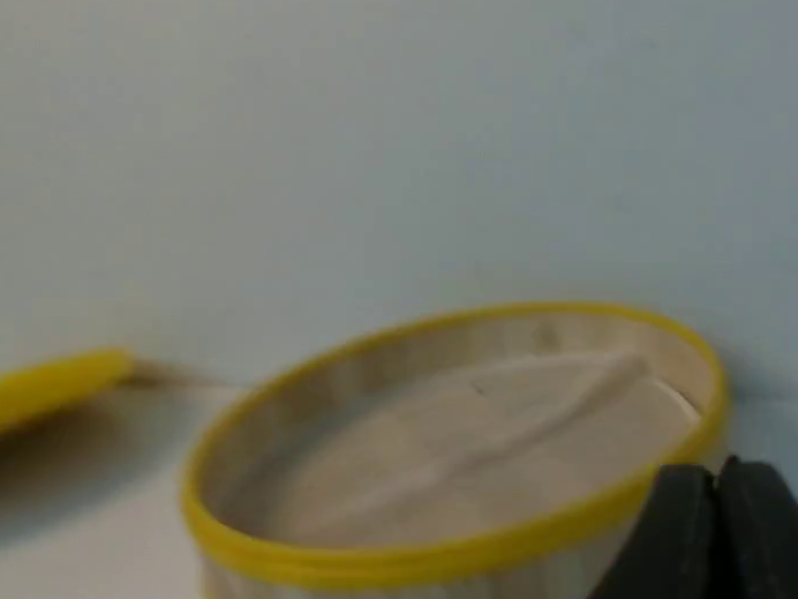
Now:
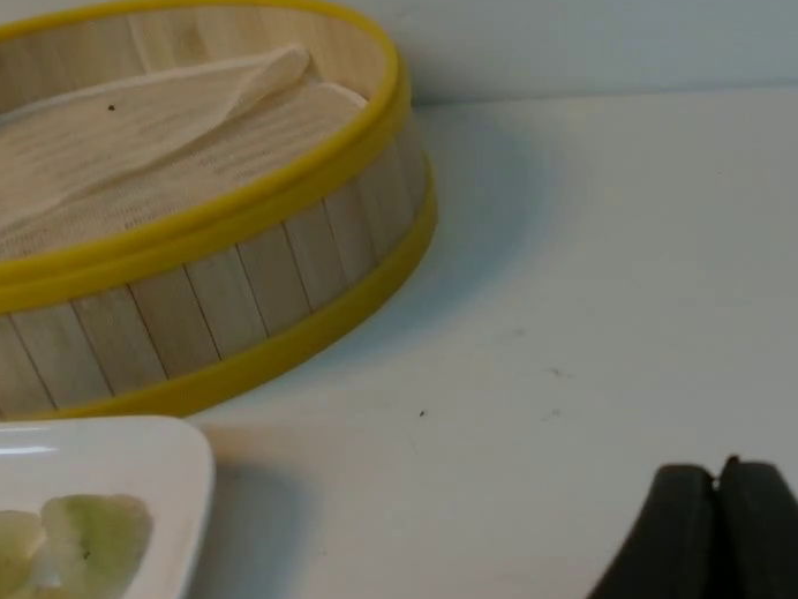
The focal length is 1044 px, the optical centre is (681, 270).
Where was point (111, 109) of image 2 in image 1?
[479, 391]
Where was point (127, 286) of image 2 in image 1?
[489, 572]
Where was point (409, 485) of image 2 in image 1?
out of view
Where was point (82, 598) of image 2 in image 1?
out of view
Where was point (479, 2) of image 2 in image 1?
[787, 317]
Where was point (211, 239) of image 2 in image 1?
[559, 538]
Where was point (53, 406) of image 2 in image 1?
out of view
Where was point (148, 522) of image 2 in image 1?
out of view
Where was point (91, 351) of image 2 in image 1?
out of view
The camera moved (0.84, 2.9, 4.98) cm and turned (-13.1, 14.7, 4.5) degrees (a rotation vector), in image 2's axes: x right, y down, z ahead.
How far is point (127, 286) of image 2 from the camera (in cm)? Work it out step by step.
In image 1: (489, 572)
Lens distortion: small
Without the rotation = (489, 572) rotated by (13.1, -14.7, -4.5) degrees = (222, 364)
Shift in x = 222 - 127 = 95 px
Pixels from centre = 222 - 681 = -459 px
Depth = (focal length * move right - pixels from centre * move ahead) / shift = (1044 * 0.84 - (-459) * 4.98) / 95 = (876.96 - (-2285.82)) / 95 = 3162.78 / 95 = 33.3 cm
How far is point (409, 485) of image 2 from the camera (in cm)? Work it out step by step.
In image 1: out of view, so can't triangulate
Depth ≈ 32.6 cm
